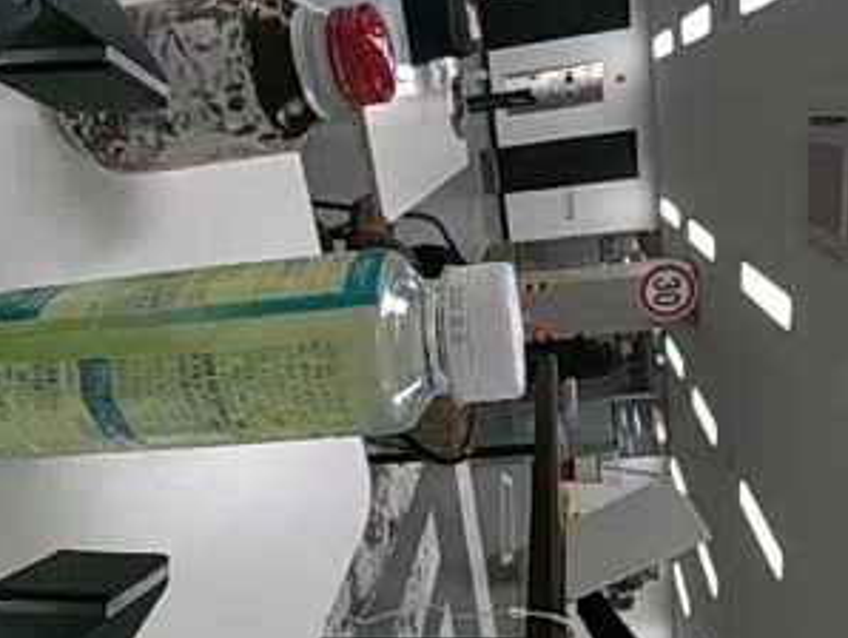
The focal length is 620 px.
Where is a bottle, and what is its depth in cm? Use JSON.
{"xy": [297, 348], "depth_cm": 16.1}
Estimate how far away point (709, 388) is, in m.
6.146
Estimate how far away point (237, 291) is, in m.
0.171
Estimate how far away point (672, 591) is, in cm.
652.7
